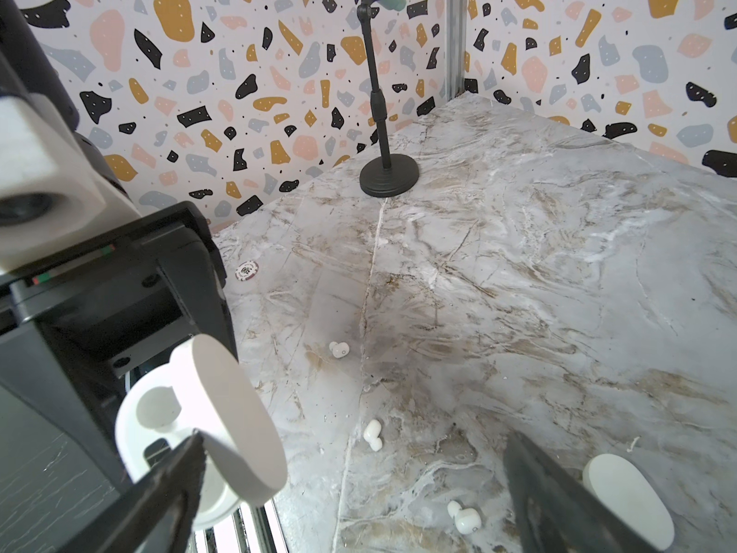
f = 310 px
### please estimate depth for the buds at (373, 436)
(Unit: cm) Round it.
About 32 centimeters.

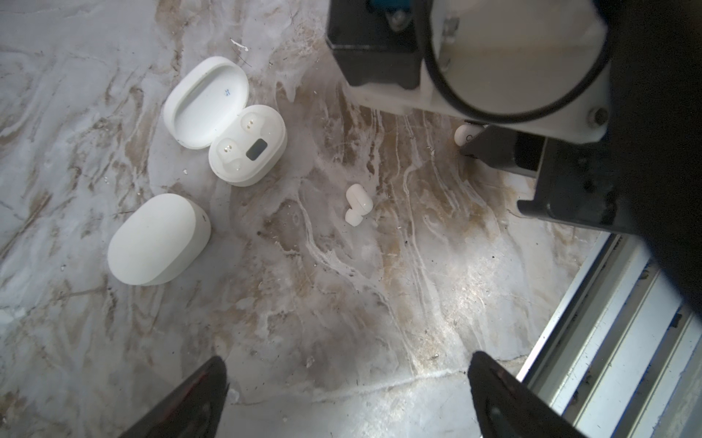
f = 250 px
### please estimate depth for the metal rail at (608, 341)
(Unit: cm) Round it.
About 16 centimeters.

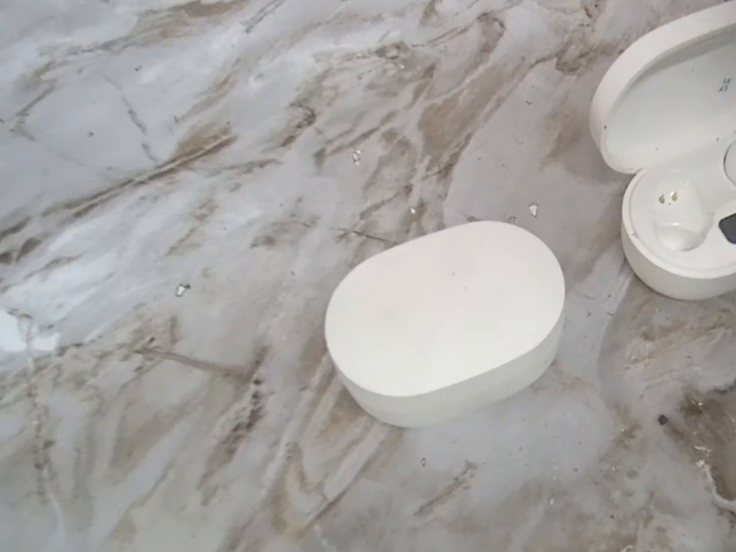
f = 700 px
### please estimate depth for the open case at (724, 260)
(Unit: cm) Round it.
About 17 centimeters.

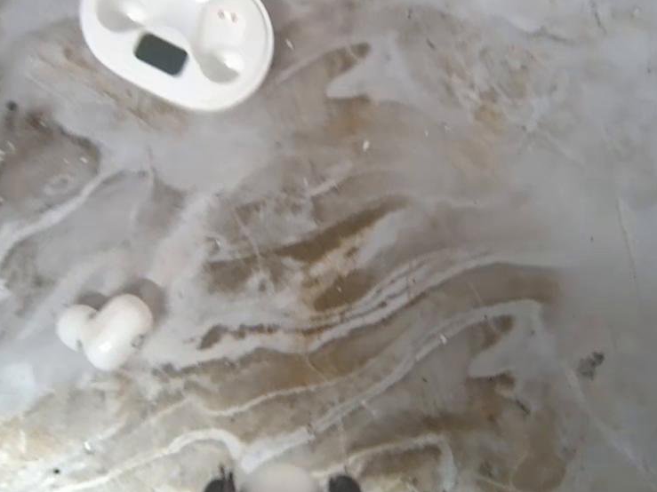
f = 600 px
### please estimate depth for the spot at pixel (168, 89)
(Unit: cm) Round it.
About 17 centimeters.

